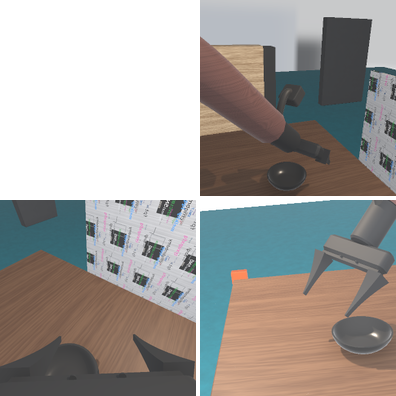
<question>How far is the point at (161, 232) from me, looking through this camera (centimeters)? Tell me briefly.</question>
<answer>Depth: 43.7 centimetres.</answer>
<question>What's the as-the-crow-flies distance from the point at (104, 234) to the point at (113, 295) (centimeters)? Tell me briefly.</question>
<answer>Looks like 37.7 centimetres.</answer>
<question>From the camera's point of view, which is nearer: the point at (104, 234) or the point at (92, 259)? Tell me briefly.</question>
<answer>The point at (104, 234) is the nearer one.</answer>
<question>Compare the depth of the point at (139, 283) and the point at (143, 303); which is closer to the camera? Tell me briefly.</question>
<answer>The point at (143, 303) is closer.</answer>
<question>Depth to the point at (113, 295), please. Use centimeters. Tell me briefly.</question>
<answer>The depth is 31.8 centimetres.</answer>
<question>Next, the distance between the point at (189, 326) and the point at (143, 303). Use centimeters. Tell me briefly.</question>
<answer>approx 10.8 centimetres</answer>
